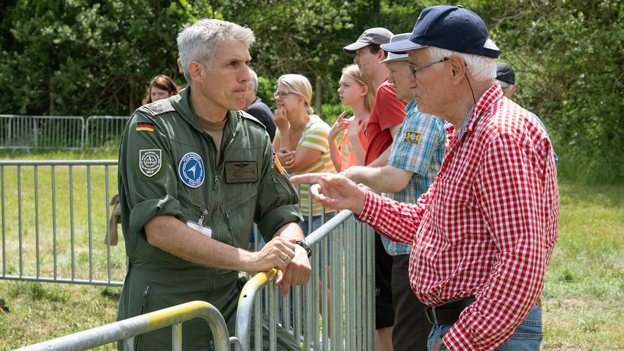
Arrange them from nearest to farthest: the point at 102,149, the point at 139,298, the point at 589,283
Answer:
the point at 139,298, the point at 589,283, the point at 102,149

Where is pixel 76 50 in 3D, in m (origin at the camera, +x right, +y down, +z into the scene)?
(-7.50, -3.96, 24.47)

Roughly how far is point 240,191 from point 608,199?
10.2 meters

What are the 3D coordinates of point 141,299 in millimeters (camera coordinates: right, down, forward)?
(-637, 462, 2873)

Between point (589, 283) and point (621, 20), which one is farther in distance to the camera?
point (621, 20)

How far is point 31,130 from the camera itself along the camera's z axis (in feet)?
71.7

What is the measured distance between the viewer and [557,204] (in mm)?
2404

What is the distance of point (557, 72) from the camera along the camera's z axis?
51.0 ft

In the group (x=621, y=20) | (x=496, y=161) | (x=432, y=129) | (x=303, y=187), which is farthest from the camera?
(x=621, y=20)

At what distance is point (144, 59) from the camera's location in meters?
23.9

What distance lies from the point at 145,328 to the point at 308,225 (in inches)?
156

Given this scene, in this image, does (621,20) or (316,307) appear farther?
(621,20)

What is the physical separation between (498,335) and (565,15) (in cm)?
1427

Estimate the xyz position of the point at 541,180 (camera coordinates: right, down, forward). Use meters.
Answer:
(0.67, 0.02, 2.26)

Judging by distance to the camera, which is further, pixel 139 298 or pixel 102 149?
pixel 102 149

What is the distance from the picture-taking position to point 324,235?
3240mm

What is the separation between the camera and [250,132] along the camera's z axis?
10.5 ft

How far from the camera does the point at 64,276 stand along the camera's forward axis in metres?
7.79

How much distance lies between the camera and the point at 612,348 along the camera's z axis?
5516mm

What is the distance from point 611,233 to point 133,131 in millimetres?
7797

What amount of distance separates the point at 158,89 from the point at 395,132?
3115 millimetres

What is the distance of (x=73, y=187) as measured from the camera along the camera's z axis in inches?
551

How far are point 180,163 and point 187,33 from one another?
55 cm
